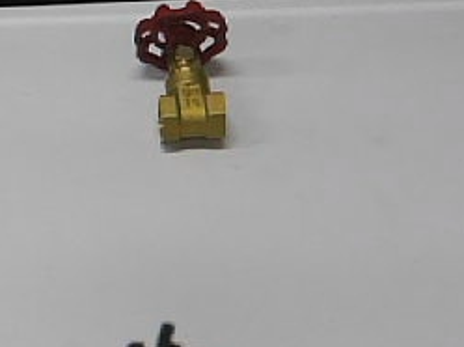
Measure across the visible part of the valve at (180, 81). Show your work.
Real size ~ 7.1 cm
Opposite edges: (180, 8), (180, 142)
Apparent size = 142 - 8 = 134 px
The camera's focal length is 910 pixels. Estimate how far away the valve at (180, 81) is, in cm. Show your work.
Depth = focal length * real size / apparent size = 910 * 7.1 / 134 = 48.2 cm
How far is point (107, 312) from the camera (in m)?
0.41
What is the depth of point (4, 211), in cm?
44.8
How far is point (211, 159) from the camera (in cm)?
47.2
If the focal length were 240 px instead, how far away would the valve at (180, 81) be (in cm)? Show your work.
Depth = focal length * real size / apparent size = 240 * 7.1 / 134 = 12.7 cm
